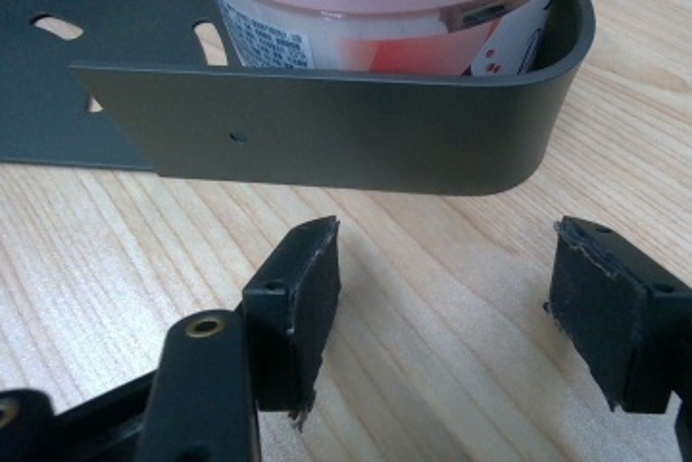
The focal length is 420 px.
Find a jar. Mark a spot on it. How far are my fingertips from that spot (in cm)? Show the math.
Where the fingertips would meet: pixel (438, 255), depth ≈ 11.2 cm
Jar: pixel (383, 29), depth ≈ 8.4 cm
Ahead = object depth − fingertip depth = 8.4 − 11.2 = -2.8 cm
Right of the fingertips ≈ -1.3 cm
Down from the fingertips ≈ -4.7 cm
Distance = √(ahead² + right² + down²) = √((-2.8)² + (-1.3)² + (-4.7)²) = 5.6 cm
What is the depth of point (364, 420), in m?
0.094
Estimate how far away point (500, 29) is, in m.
0.093
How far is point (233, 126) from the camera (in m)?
0.105
